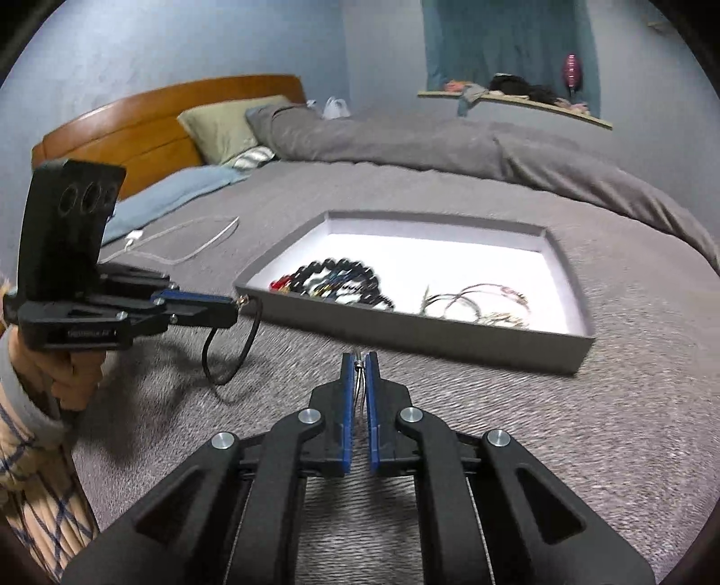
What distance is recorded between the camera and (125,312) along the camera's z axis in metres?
0.108

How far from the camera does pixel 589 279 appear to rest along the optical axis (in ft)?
0.776

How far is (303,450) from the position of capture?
6.8cm

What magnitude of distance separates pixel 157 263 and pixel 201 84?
1301mm

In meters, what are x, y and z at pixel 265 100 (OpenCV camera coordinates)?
(-0.512, -1.091, 1.210)

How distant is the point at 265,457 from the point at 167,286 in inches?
5.99

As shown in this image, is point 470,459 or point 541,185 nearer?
point 470,459

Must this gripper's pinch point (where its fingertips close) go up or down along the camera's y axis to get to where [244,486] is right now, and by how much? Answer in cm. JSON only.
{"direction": "down", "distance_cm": 1.8}

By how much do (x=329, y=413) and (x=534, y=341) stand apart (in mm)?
137

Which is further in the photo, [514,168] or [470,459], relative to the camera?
[514,168]

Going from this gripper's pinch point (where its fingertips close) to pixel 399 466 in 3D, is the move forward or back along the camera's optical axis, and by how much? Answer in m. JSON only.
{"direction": "back", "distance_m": 0.063}

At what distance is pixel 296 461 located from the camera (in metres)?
0.062

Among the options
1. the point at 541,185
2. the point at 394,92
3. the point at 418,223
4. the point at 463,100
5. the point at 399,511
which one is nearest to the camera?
the point at 399,511

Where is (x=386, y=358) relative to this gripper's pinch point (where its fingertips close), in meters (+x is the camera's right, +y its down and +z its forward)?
(0.019, 0.007, 0.056)

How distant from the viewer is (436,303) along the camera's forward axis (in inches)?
9.17

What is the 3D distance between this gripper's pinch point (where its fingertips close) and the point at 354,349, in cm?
6.6

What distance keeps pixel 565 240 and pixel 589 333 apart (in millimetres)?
258

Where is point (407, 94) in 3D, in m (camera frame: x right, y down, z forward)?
(0.422, -1.689, 1.854)

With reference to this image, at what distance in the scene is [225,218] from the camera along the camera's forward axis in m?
0.525

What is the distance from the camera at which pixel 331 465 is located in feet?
0.216

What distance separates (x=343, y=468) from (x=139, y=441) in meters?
0.173

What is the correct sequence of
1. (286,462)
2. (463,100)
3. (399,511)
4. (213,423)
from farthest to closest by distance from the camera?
1. (463,100)
2. (213,423)
3. (399,511)
4. (286,462)

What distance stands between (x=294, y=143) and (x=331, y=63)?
1.509 meters

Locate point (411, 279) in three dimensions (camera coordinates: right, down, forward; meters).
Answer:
(0.053, -0.016, 0.267)

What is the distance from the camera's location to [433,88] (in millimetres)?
1728

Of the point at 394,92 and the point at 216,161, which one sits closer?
the point at 216,161

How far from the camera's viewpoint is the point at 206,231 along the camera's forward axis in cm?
47.9
